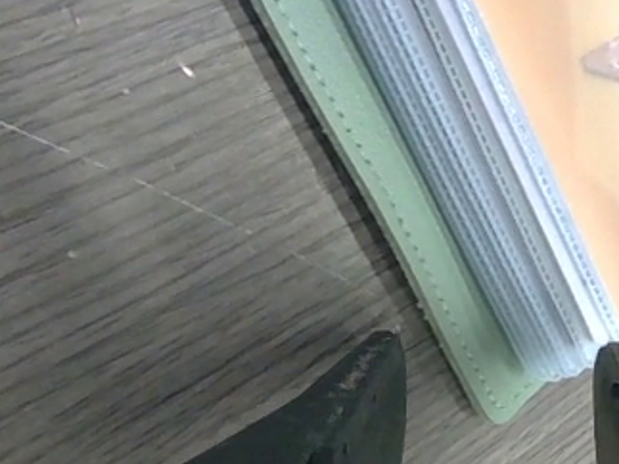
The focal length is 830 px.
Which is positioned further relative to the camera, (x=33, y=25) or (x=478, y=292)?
(x=478, y=292)

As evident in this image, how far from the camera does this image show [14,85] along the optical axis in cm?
13.0

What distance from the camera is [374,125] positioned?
0.469ft

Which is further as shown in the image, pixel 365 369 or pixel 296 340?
pixel 296 340

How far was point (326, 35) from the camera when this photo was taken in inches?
5.45

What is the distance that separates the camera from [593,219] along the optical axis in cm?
14.5

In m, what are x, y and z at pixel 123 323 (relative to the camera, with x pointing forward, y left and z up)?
(0.139, 0.028, -0.014)

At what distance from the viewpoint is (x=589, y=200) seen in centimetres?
14.5

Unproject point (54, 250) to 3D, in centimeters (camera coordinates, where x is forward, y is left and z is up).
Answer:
(13.5, 3.6, -0.3)

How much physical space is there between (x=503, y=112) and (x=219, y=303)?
0.187 ft

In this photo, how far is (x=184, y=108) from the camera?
0.455 ft

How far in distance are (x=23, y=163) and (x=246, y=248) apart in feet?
0.11

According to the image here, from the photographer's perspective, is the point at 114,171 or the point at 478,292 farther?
the point at 478,292

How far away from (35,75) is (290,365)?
2.39 inches

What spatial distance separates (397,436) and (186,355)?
0.121 feet

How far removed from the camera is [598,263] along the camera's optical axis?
0.15 metres

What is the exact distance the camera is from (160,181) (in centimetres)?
13.9

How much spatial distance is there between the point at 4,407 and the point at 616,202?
0.11 meters

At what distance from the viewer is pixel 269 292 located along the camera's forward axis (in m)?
0.15

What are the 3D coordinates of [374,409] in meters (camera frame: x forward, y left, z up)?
(0.115, -0.009, -0.025)

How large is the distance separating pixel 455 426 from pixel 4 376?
80mm
